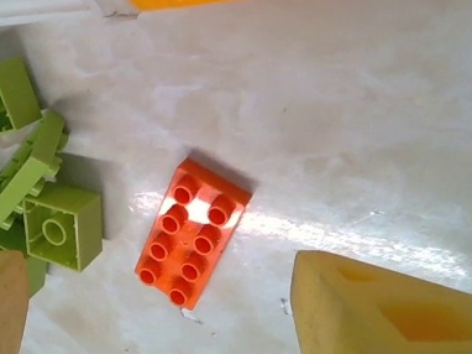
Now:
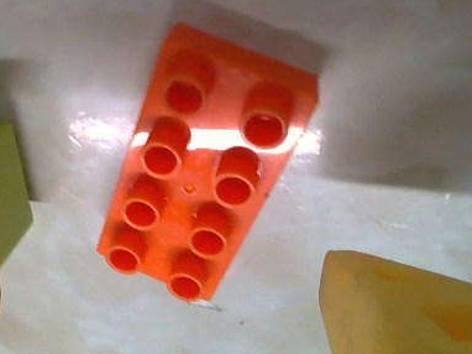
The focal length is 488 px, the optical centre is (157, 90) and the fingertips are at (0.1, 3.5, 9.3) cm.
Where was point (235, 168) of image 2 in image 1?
[204, 233]
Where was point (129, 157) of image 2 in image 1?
[156, 221]
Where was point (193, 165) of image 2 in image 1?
[186, 230]
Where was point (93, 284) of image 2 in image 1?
[130, 295]
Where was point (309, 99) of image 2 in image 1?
[241, 205]
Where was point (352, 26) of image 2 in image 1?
[267, 173]
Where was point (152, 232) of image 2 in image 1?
[163, 263]
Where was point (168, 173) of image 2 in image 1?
[173, 232]
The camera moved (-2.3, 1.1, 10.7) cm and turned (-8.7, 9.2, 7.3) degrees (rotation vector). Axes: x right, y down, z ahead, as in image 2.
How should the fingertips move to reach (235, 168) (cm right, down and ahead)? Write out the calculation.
Same point in image 1: (204, 233)
Lens distortion: small
With the camera's turn undone = (204, 233) rotated by (8.7, -9.2, -7.3) degrees = (138, 153)
Disparity in x = 138 − 235 = -97 px
Pixels from centre = 138 − 157 = -19 px
Depth = (focal length × move right − pixels from centre × move ahead) ÷ disparity = (488 × (-2.3) − (-19) × 10.7) ÷ (-97) = (-1122.4 − (-203.3)) ÷ (-97) = -919.1 ÷ (-97) = 9.5 cm
Right of the camera = (x − centre x) × depth ÷ focal length = (235 − 157) × 9.5 ÷ 488 = 1.5 cm
Down from the camera = (y − centre y) × depth ÷ focal length = (168 − 90) × 9.5 ÷ 488 = 1.5 cm
From the fingertips = (right, down, depth) − fingertips = (1.5, 1.5, 9.5) − (0.1, 3.5, 9.3) = (1.4, -2.0, 0.2) cm
Would the fingertips close on that exact spot? maybe
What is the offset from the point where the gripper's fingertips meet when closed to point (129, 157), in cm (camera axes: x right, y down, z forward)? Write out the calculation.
Same point in image 1: (156, 221)
Lens distortion: small
With the camera's turn undone = (156, 221) rotated by (8.7, -9.2, -7.3) degrees = (90, 149)
Disparity in x = 90 − 129 = -39 px
Pixels from centre = 90 − 157 = -67 px
Depth = (focal length × move right − pixels from centre × move ahead) ÷ disparity = (488 × (-2.3) − (-67) × 10.7) ÷ (-39) = (-1122.4 − (-716.9)) ÷ (-39) = -405.5 ÷ (-39) = 10.4 cm
Right of the camera = (x − centre x) × depth ÷ focal length = (129 − 157) × 10.4 ÷ 488 = -0.6 cm
Down from the camera = (y − centre y) × depth ÷ focal length = (157 − 90) × 10.4 ÷ 488 = 1.4 cm
From the fingertips = (right, down, depth) − fingertips = (-0.6, 1.4, 10.4) − (0.1, 3.5, 9.3) = (-0.7, -2.1, 1.1) cm
Would the fingertips close on that exact spot? no
